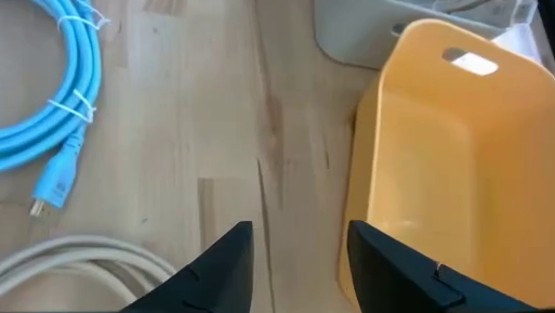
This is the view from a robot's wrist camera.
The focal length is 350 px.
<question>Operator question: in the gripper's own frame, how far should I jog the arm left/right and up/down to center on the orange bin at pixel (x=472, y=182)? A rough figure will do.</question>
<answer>You'd move 16 cm to the right and 5 cm down.</answer>
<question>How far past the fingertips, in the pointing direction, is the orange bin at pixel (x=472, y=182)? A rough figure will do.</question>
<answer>Looks like 19 cm.</answer>
